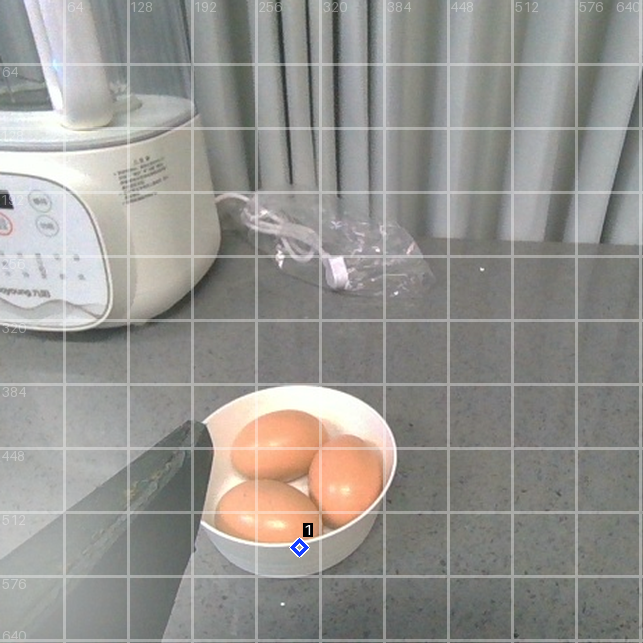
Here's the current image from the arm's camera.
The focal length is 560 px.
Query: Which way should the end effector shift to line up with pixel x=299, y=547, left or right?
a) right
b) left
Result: b
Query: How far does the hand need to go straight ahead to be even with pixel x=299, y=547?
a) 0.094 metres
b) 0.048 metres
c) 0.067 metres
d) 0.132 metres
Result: a
